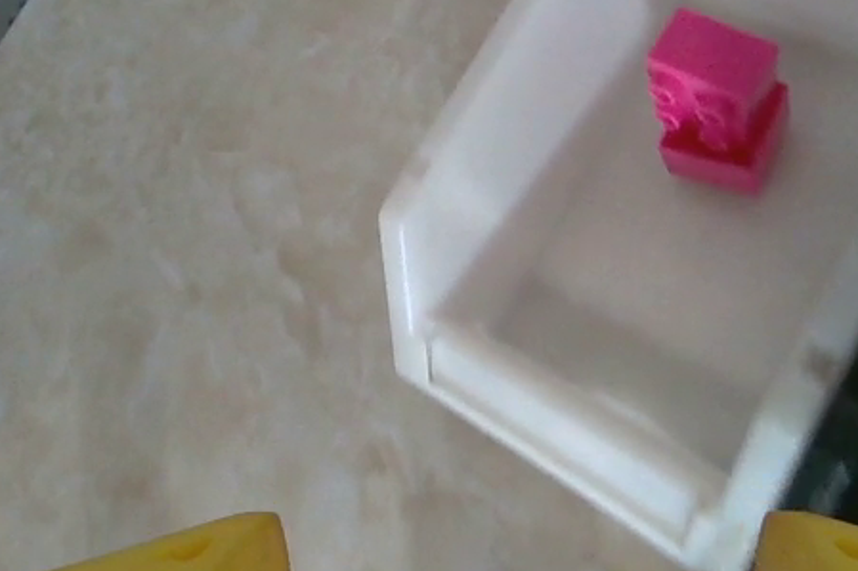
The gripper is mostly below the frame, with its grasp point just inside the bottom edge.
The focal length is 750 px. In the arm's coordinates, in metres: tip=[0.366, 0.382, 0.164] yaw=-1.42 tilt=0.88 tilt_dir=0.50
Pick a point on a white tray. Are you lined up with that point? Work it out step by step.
White tray: pixel (482, 184)
Where the gripper would land, going straight down: (686, 550)
Error right in the image ≈ -0.048 m
Error up in the image ≈ 0.102 m
Image right, in the arm's axes = (cos(yaw), sin(yaw)) = (cos(-1.42), sin(-1.42)) = (0.150, -0.989)
Image up, in the arm's axes = (-sin(yaw), cos(yaw)) = (0.989, 0.150)
Move = error right * image right + error up * image up = -0.048 * (0.150, -0.989) + 0.102 * (0.989, 0.150) = (0.094, 0.063) m
Goal = tip + move = (0.366, 0.382) + (0.094, 0.063) = (0.460, 0.445) m
Length of the move = sqrt(0.094^2 + 0.063^2) = 0.113 m
Lined up (within 0.02 m)? 0.113 >= 0.02, so no
